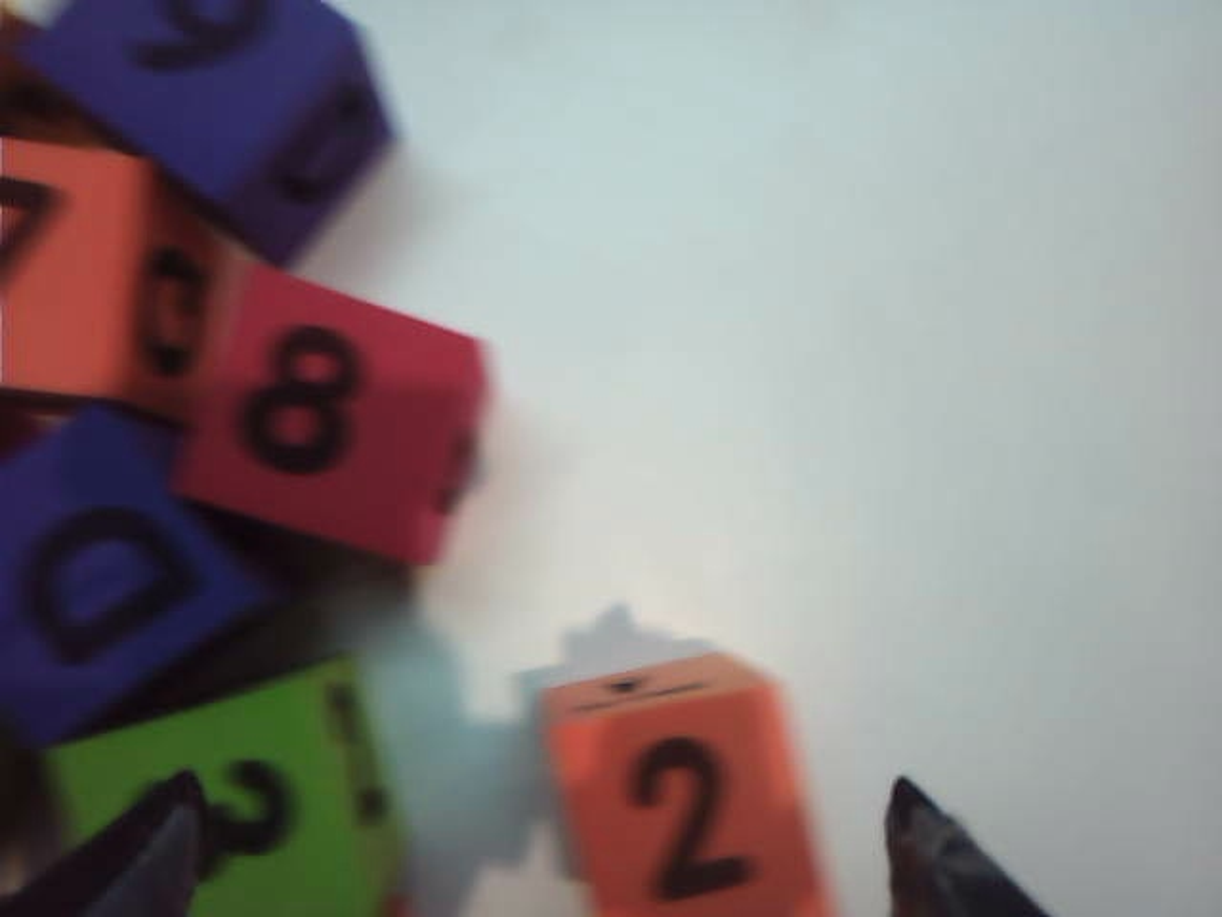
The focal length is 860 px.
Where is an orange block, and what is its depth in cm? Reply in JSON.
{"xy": [673, 755], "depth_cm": 17.3}
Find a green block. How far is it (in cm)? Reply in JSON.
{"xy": [281, 755], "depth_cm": 16.7}
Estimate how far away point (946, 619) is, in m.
0.24
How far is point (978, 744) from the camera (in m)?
0.23
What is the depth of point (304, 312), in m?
0.17
